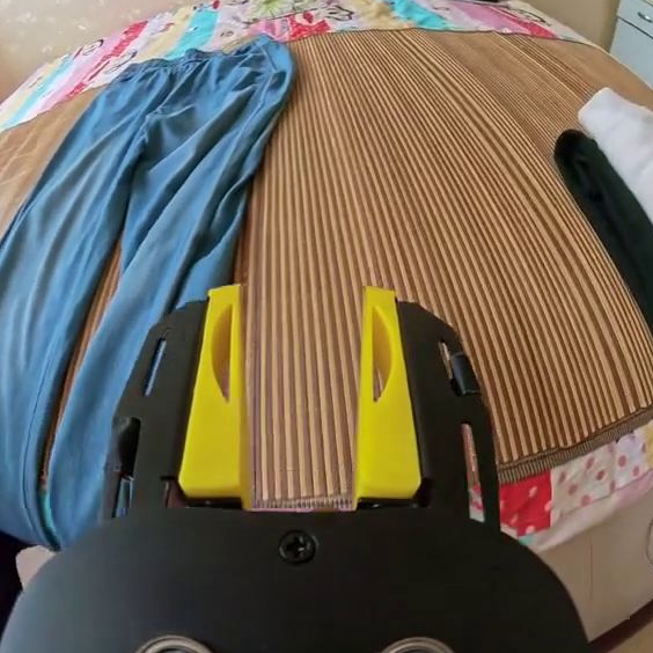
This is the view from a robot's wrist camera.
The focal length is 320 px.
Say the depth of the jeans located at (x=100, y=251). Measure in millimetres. 263mm
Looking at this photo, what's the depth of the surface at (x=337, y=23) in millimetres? 531mm
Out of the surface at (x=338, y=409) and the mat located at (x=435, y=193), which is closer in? the surface at (x=338, y=409)
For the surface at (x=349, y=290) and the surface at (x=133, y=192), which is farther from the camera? the surface at (x=133, y=192)
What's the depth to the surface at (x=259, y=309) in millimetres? 242mm
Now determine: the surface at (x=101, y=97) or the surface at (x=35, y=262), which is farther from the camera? the surface at (x=101, y=97)
